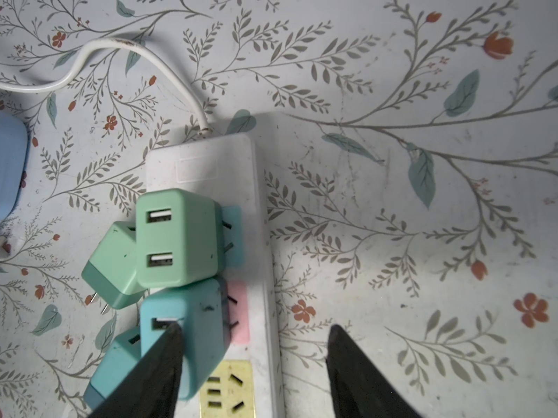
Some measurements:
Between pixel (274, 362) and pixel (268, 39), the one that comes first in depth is pixel (274, 362).
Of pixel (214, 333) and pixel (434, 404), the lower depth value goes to pixel (214, 333).
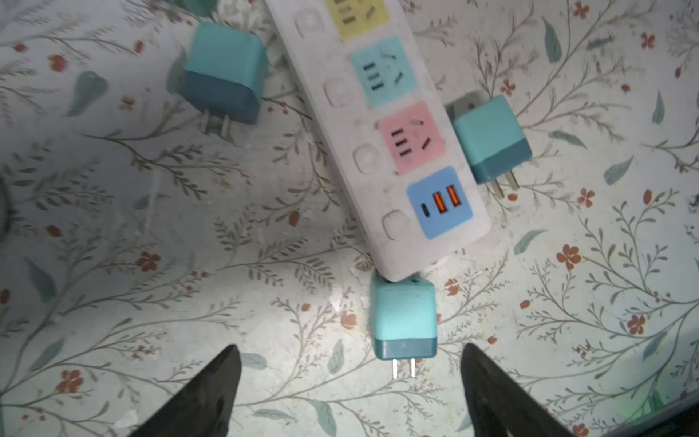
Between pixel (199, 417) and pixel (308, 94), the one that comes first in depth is pixel (199, 417).
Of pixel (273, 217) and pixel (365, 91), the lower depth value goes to pixel (365, 91).
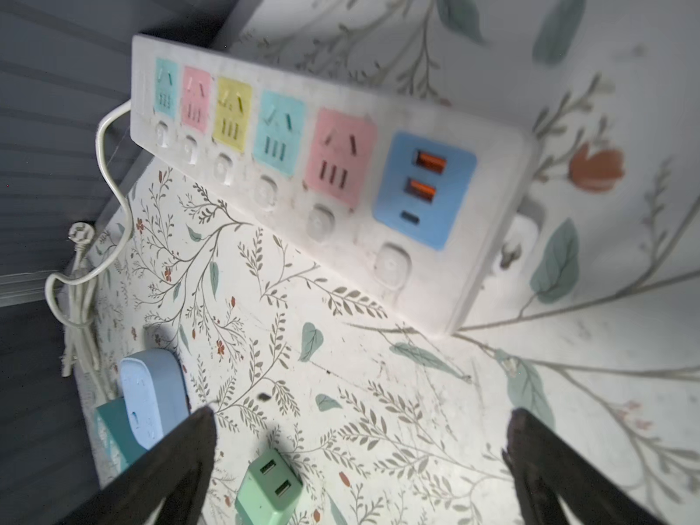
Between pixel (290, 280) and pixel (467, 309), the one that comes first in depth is pixel (467, 309).
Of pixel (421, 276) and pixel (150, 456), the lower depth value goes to pixel (150, 456).
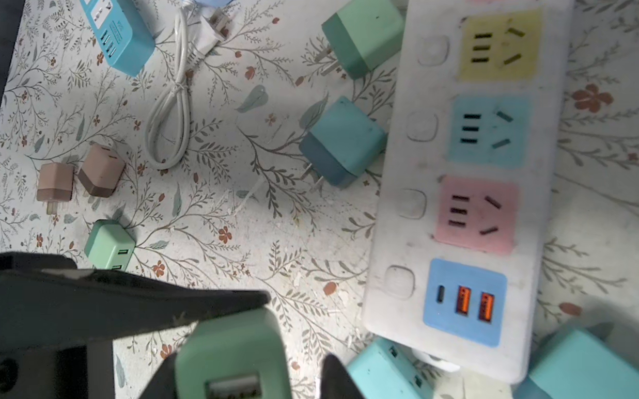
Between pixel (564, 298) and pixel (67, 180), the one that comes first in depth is pixel (564, 298).
